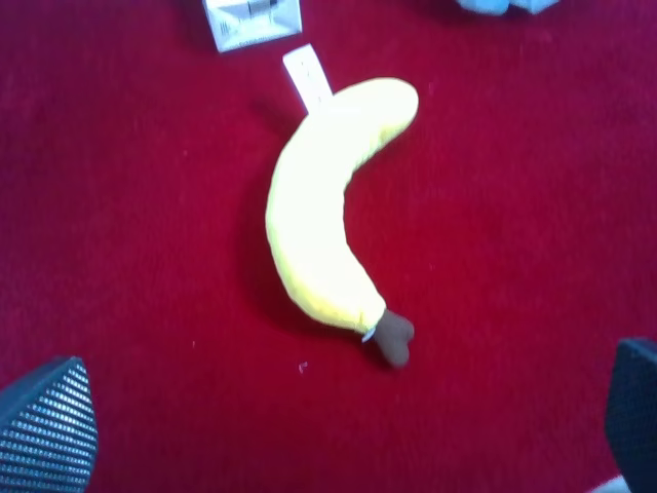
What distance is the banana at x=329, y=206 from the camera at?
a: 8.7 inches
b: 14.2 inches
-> b
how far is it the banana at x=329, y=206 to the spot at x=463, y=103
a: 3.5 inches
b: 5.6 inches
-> b
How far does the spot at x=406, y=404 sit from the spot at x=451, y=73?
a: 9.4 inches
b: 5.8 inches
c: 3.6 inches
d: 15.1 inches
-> a
